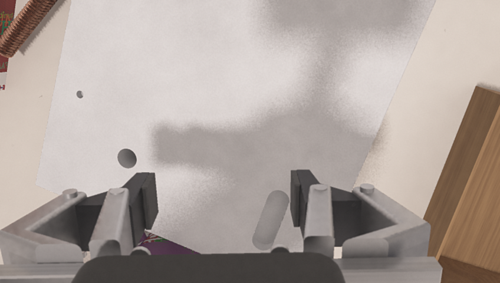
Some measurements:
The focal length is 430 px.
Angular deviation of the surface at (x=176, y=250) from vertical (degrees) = 0
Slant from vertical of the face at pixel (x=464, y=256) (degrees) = 90
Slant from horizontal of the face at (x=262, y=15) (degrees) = 0
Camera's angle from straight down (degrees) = 18
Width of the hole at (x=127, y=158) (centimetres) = 1
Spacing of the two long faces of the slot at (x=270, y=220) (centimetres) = 1
